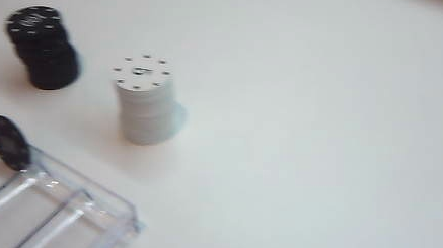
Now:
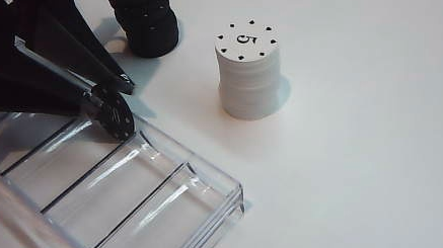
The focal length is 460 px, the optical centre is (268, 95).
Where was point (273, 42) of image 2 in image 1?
[167, 73]
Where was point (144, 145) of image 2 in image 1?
[40, 174]
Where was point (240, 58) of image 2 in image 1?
[136, 88]
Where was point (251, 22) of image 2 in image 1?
[146, 56]
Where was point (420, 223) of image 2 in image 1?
[295, 227]
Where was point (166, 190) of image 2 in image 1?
[62, 216]
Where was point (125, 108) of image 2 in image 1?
[21, 140]
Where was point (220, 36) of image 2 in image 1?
[117, 69]
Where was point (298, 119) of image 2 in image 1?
[192, 144]
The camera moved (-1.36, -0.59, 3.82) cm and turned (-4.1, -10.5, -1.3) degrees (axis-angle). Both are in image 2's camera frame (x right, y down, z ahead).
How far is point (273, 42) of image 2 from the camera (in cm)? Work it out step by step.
In image 1: (167, 73)
Lens distortion: small
With the camera's turn undone = (167, 73) rotated by (4.1, 10.5, 1.3) degrees = (253, 39)
Disparity in x = 253 - 273 = -20 px
Pixels from centre = 253 - 268 = -15 px
Depth = (focal length * move right - pixels from centre * move ahead) / disparity = (460 * (-1.36) - (-15) * 3.82) / (-20) = (-625.6 - (-57.3)) / (-20) = -568.3 / (-20) = 28.4 cm
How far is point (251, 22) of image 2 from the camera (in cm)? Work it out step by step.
In image 1: (146, 56)
Lens distortion: small
With the camera's turn undone = (146, 56) rotated by (4.1, 10.5, 1.3) degrees = (234, 22)
Disparity in x = 234 - 251 = -17 px
Pixels from centre = 234 - 268 = -34 px
Depth = (focal length * move right - pixels from centre * move ahead) / disparity = (460 * (-1.36) - (-34) * 3.82) / (-17) = (-625.6 - (-129.88)) / (-17) = -495.72 / (-17) = 29.2 cm
